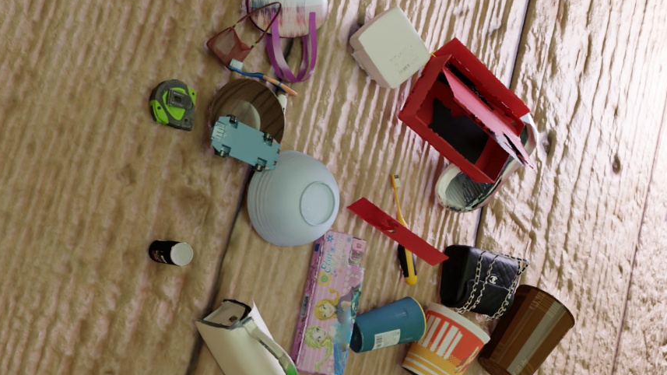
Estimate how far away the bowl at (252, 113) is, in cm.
104.2
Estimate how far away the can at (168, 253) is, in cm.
95.2
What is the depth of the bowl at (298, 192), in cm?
107.2
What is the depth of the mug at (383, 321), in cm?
119.4
